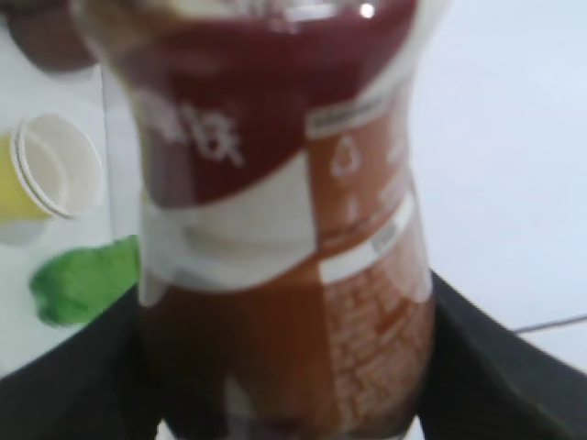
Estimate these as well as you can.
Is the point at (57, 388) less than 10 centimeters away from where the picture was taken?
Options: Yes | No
Yes

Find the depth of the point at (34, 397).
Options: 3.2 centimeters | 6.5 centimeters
6.5 centimeters

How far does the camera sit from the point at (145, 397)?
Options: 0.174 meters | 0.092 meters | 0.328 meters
0.092 meters

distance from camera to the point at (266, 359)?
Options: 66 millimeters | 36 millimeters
66 millimeters

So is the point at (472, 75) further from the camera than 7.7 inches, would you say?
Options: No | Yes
Yes

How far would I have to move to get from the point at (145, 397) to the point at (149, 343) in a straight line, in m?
0.019 meters

